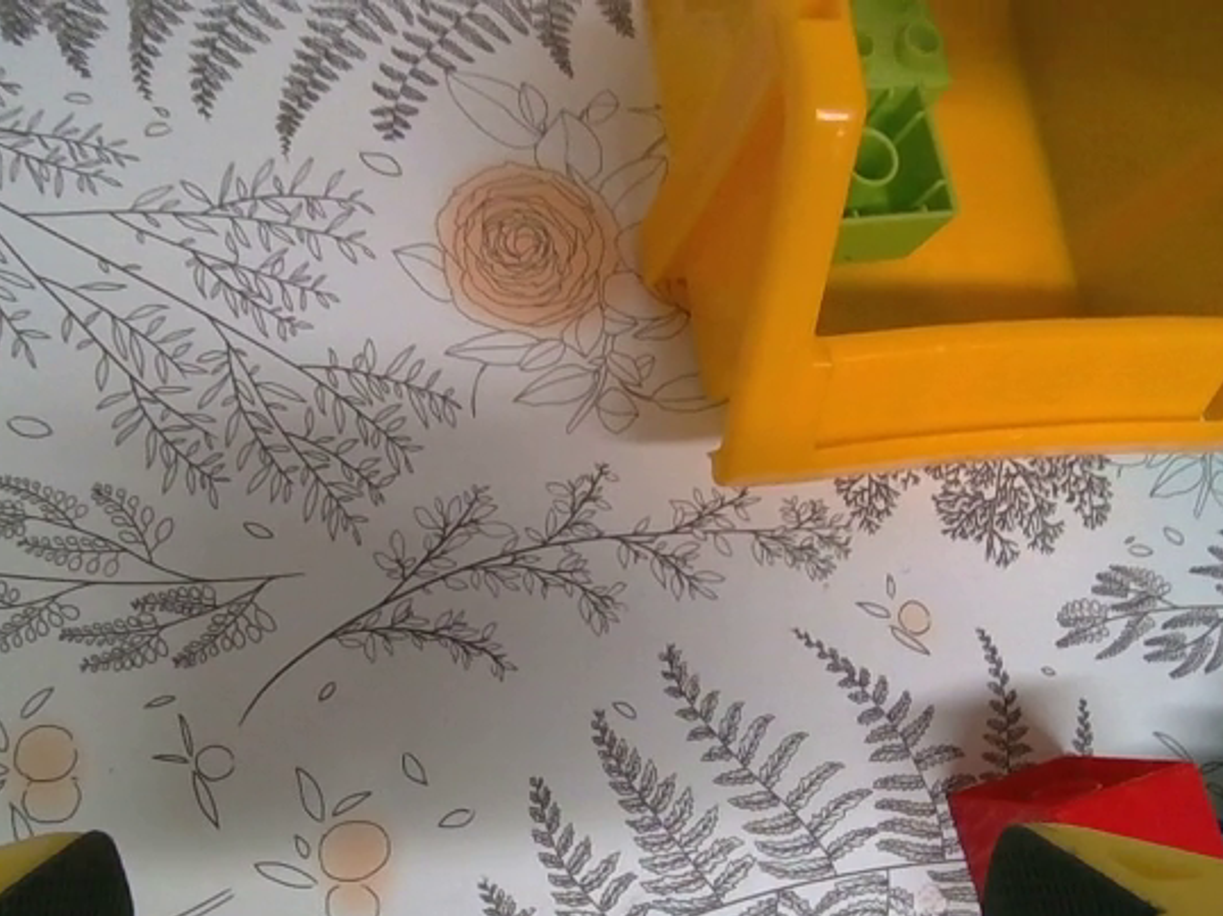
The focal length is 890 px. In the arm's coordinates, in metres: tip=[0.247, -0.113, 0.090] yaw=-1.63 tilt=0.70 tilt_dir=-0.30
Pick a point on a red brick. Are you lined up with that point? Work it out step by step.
Red brick: pixel (1080, 796)
Where the gripper would land if lowered straight down: (472, 819)
Gap right in the picture ≈ 0.107 m
Gap up in the picture ≈ 0.003 m
Picture right, in the arm's axes = (cos(yaw), sin(yaw)) = (cos(-1.63), sin(-1.63)) = (-0.059, -0.998)
Picture up, in the arm's axes = (-sin(yaw), cos(yaw)) = (0.998, -0.059)
Move = gap right * picture right + gap up * picture up = 0.107 * (-0.059, -0.998) + 0.003 * (0.998, -0.059) = (-0.003, -0.107) m
New position = tip + move = (0.247, -0.113) + (-0.003, -0.107) = (0.244, -0.220) m
Length of the move = sqrt((-0.003)^2 + (-0.107)^2) = 0.107 m
Lined up (within 0.02 m)? 0.107 >= 0.02, so no
